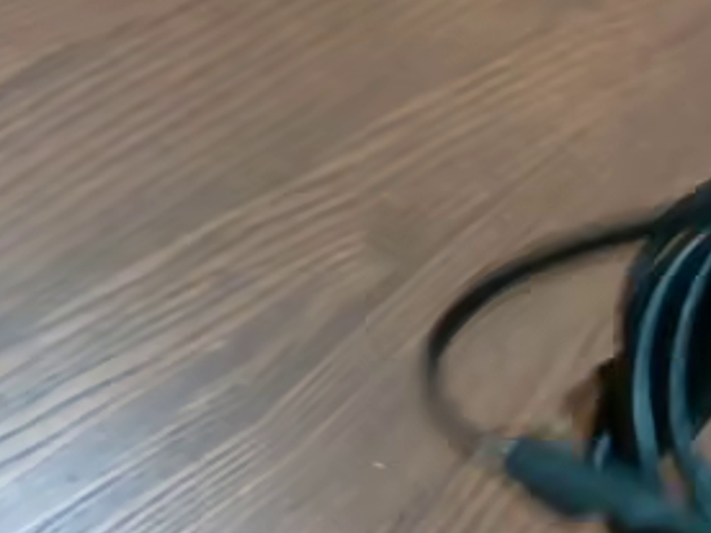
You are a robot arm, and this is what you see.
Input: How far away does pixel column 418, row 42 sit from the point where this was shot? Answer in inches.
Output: 20 inches
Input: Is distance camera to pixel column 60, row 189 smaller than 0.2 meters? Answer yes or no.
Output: no
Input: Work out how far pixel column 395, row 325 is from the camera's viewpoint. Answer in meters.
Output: 0.42 meters
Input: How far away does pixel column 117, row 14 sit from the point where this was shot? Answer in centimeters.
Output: 45 centimeters
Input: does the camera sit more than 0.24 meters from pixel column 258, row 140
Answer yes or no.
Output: yes
